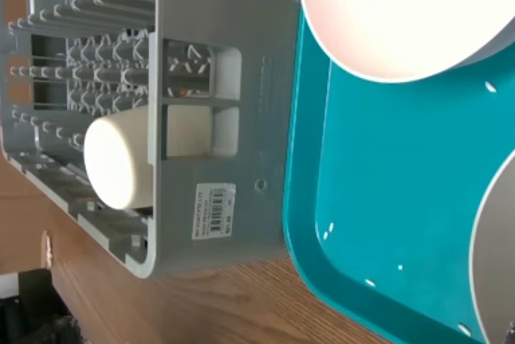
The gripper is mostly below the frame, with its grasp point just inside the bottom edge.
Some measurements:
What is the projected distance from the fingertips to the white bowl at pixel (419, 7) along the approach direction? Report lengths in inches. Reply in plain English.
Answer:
For the fingertips to be even with the white bowl at pixel (419, 7), the arm must advance 5.9 in.
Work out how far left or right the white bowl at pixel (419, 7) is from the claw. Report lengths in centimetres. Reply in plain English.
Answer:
Taken left-right from the claw, the white bowl at pixel (419, 7) is located 5.9 cm right.
